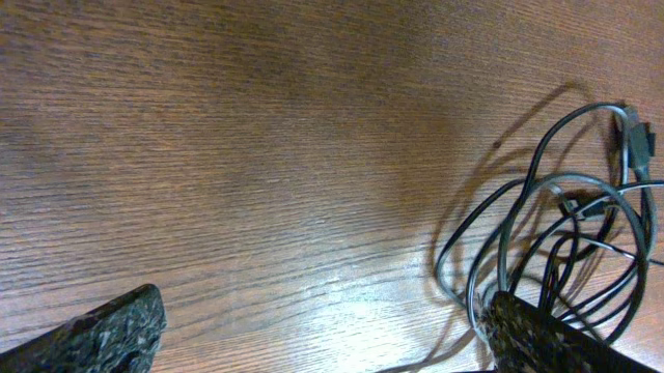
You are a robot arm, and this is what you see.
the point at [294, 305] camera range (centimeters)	15.2
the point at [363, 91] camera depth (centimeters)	13.8
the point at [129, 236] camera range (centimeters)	11.7
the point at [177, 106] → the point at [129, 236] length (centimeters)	4.9
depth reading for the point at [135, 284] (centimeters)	12.2
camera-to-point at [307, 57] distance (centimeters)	12.5
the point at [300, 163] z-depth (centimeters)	13.5
